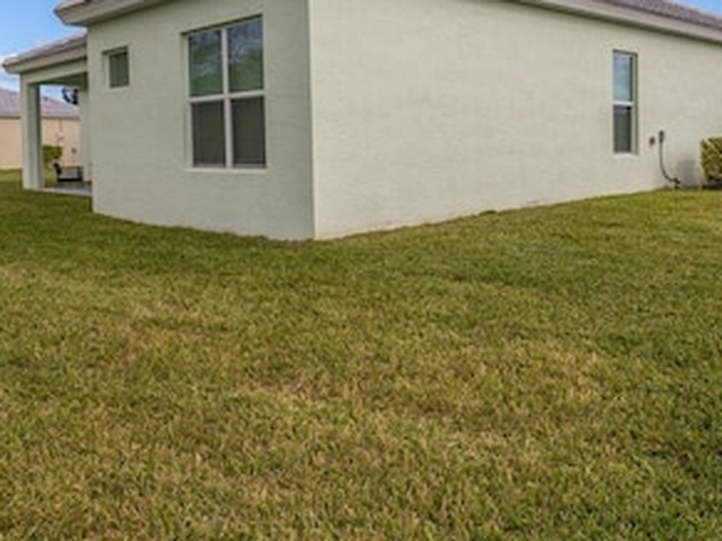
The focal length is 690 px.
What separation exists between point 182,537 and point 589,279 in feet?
13.0

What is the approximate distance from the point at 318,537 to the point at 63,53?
1435 cm

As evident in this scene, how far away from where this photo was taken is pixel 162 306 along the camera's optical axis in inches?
212

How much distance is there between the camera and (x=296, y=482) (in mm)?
2838

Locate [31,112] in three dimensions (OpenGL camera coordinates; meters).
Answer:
(-7.89, 3.82, -16.42)

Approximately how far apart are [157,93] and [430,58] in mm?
3871

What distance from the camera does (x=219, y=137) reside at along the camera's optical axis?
8676 millimetres

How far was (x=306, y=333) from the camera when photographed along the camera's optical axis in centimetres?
462

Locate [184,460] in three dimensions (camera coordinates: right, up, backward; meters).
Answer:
(-0.73, -0.77, -3.05)

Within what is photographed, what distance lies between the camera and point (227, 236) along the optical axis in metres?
8.38

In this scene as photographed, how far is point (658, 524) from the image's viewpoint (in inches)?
97.1

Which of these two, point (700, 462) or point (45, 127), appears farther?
point (45, 127)

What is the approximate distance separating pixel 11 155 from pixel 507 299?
31875 millimetres

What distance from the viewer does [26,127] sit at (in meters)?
16.5

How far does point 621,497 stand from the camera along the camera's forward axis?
264cm

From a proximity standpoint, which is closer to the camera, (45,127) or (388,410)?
(388,410)

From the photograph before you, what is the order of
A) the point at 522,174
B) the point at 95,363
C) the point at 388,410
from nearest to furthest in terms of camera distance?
the point at 388,410 < the point at 95,363 < the point at 522,174

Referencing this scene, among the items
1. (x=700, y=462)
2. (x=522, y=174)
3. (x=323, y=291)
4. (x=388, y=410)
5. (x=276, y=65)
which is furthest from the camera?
(x=522, y=174)

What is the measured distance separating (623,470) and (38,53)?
51.4ft

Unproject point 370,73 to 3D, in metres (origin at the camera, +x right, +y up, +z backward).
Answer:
(0.11, 2.25, -7.60)

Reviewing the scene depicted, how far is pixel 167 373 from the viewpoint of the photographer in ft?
13.2

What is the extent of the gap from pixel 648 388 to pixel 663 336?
31.5 inches

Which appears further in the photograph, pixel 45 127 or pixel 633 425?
pixel 45 127
